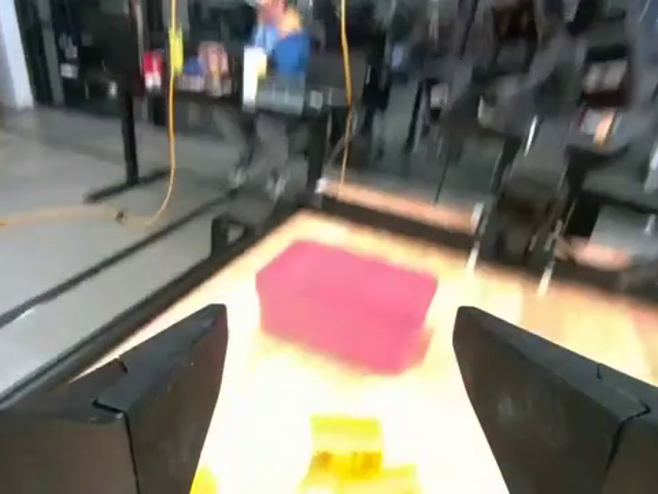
**Question:** Would a 740 mm advance of the TCP along its approach vector fall short of the pink bin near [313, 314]?
1) No 2) Yes
**Answer:** 1) No

